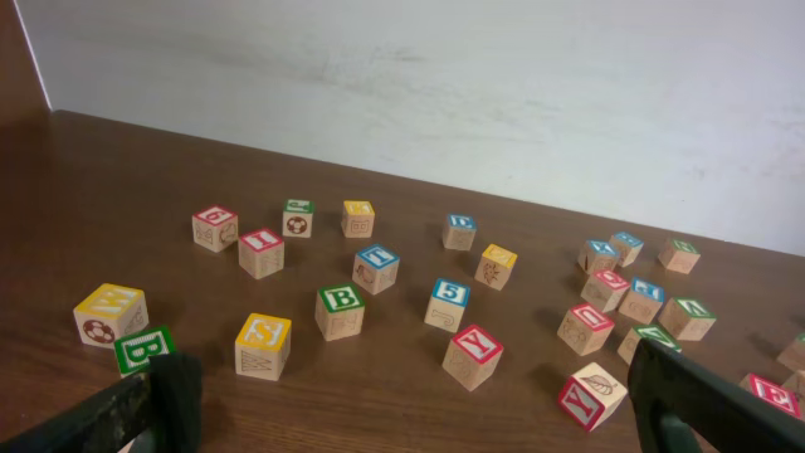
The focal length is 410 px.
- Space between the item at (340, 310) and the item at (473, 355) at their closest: 69 mm
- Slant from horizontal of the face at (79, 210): 0°
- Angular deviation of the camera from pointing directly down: 60°
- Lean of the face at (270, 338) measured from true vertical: 89°
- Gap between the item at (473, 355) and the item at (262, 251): 171 mm
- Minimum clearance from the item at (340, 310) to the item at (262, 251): 68 mm
